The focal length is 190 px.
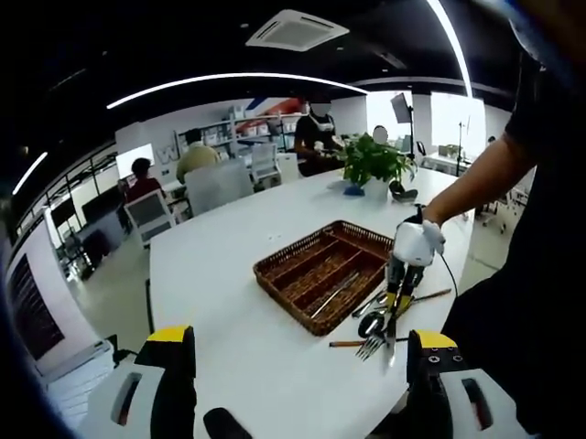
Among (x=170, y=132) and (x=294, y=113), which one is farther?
(x=294, y=113)

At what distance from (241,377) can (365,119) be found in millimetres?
6426

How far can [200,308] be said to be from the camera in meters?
0.433

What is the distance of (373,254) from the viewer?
492mm

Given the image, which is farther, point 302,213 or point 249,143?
point 249,143

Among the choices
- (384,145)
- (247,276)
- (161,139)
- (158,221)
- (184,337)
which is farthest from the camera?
(161,139)

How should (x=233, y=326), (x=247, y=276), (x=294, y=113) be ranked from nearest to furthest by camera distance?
(x=233, y=326) < (x=247, y=276) < (x=294, y=113)

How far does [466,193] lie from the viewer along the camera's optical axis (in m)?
0.286

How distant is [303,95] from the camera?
16.933 ft

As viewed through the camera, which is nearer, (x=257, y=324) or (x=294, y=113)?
(x=257, y=324)

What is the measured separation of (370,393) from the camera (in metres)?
0.234

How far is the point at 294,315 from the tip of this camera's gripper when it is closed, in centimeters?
29.2

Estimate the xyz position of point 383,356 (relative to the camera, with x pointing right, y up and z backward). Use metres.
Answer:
(0.150, -0.225, -0.294)

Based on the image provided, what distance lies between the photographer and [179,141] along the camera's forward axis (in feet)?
13.052

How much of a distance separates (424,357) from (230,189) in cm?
135.4

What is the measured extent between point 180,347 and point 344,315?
35.9 centimetres

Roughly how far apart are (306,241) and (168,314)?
47.1cm

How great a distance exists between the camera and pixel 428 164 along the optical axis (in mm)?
2776

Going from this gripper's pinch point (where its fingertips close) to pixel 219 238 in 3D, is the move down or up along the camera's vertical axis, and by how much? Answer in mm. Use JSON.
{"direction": "up", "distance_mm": 48}

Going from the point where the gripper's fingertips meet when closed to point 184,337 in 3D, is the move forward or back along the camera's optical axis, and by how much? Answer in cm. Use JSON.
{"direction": "back", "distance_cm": 4.5}

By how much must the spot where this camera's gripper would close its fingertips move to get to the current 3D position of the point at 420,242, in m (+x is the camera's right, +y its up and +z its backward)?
(0.187, 0.042, -0.142)

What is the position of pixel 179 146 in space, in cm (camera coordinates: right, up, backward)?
(-337.7, 247.8, -403.6)

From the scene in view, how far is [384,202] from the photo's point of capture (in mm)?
910

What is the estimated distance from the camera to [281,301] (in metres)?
0.417

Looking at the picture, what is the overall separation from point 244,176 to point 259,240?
767 mm

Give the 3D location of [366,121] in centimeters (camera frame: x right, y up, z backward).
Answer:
(193.8, 360.1, -495.7)

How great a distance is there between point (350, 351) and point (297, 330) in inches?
4.71
